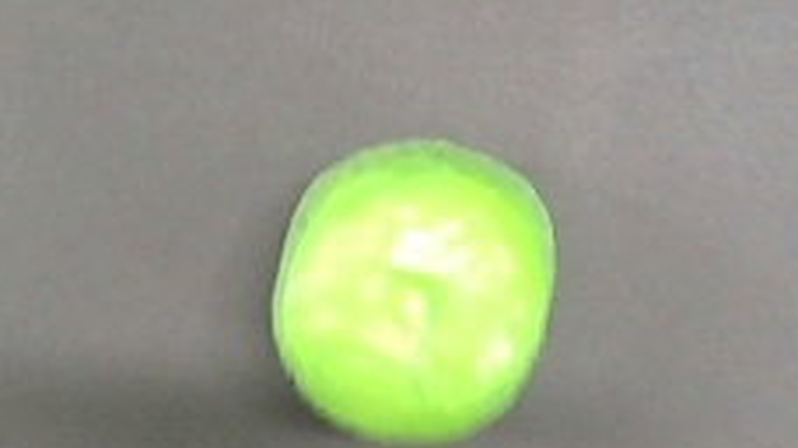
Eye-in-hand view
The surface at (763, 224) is 0.0 cm above the table.
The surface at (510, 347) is 6.4 cm above the table.
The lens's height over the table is 36.2 cm.
